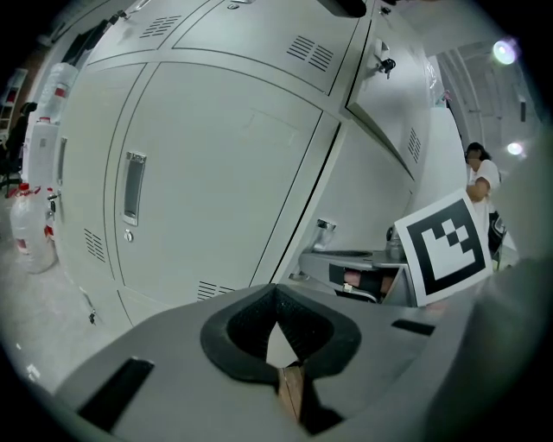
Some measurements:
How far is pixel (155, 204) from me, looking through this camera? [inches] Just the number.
5.6
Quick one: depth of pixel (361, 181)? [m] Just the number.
0.189
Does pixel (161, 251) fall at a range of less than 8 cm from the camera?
No
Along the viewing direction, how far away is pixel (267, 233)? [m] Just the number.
0.186
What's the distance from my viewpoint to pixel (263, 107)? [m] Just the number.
0.132
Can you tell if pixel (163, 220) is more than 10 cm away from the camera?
Yes
